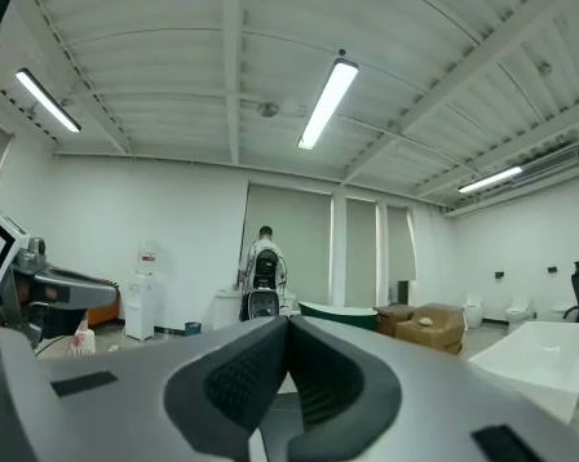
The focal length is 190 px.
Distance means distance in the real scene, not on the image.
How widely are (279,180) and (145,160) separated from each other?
94.78 inches

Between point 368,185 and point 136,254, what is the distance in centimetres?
410.6

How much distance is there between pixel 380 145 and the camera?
2.30m

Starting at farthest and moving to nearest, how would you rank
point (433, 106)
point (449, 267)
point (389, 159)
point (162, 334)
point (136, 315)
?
point (449, 267) > point (389, 159) > point (162, 334) > point (136, 315) > point (433, 106)

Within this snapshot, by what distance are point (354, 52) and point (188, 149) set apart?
106.30 inches

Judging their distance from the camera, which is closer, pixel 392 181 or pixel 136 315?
pixel 136 315

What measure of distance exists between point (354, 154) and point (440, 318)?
265.3cm

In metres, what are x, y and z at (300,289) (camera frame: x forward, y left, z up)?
(3.169, -0.180, -0.980)

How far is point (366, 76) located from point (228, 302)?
2.85 metres

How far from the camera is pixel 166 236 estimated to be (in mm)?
2713

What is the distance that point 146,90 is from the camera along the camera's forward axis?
1.62 m

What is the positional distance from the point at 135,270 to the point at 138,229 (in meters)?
0.71

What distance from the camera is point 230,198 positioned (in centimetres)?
304.5

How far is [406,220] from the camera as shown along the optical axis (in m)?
3.78

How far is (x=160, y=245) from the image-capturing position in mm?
2548

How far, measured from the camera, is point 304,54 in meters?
1.31

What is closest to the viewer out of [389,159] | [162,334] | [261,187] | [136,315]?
[136,315]

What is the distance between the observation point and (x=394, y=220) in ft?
12.20

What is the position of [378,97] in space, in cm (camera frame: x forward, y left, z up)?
(168.2, -92.7, 140.1)

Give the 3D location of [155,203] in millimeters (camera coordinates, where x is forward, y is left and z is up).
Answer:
(2764, 2146, 430)

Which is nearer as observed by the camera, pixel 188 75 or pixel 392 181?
pixel 188 75

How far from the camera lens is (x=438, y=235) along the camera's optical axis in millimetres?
3797
